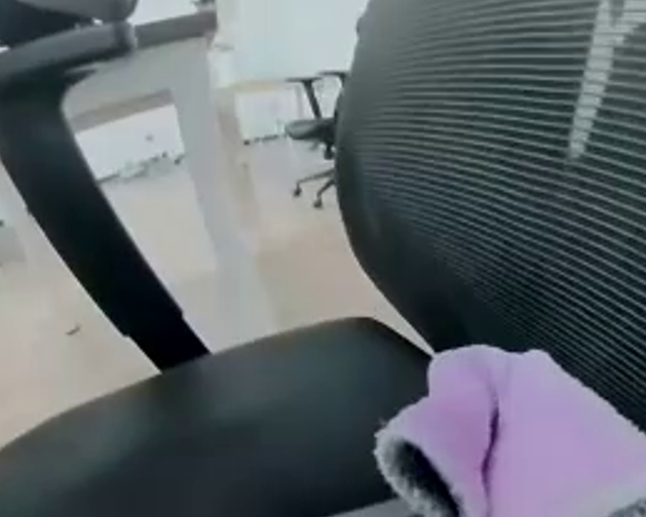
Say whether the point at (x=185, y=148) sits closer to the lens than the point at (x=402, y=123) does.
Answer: Nope
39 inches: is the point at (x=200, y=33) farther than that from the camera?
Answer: Nope
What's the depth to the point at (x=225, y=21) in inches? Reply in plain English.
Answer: Roughly 182.0 inches.
